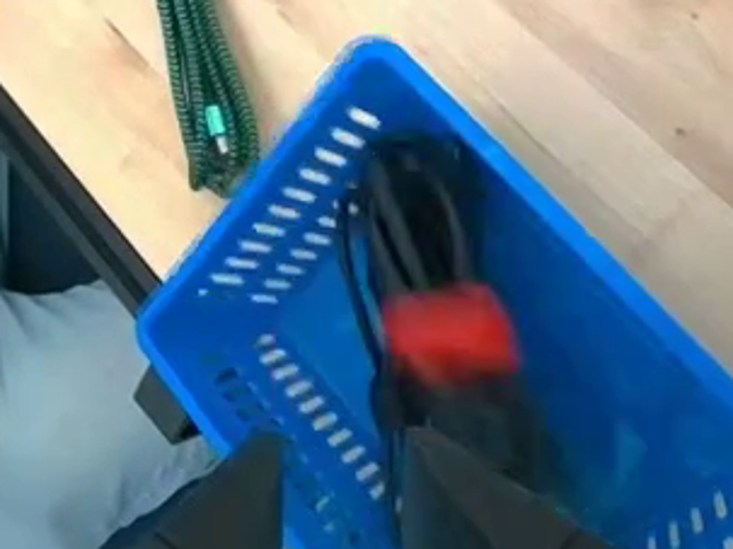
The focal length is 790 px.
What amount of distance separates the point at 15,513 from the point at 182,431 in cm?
30.7

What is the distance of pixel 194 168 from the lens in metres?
0.275

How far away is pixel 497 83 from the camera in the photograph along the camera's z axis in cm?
24.1

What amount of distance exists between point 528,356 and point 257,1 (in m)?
0.150

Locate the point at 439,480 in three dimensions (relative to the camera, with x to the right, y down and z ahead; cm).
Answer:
(0.8, 2.3, 8.8)

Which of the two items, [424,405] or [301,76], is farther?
[301,76]

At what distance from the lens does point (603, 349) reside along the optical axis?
233 mm

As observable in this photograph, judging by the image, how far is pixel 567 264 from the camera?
0.234m

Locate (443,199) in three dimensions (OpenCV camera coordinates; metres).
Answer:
(0.019, -0.019, 0.212)

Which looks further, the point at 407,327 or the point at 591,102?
the point at 591,102

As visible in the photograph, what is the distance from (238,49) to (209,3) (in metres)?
0.018

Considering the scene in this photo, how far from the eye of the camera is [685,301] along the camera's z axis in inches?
8.77

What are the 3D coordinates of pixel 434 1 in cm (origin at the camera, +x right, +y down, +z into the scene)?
(1.9, -8.2, 24.8)

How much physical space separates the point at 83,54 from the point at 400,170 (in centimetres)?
16.8

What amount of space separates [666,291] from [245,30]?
0.531 feet

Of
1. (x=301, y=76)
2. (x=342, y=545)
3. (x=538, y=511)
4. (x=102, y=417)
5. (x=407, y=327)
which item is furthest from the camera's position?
(x=102, y=417)

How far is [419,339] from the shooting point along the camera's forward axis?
0.204 metres

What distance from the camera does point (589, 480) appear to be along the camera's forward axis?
0.238 m

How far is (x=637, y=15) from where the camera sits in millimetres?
224

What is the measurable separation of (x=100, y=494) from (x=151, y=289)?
298mm

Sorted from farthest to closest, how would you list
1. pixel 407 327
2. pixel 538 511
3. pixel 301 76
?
pixel 301 76 > pixel 407 327 > pixel 538 511

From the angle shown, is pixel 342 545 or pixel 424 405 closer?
pixel 424 405

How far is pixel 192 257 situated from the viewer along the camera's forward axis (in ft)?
0.731
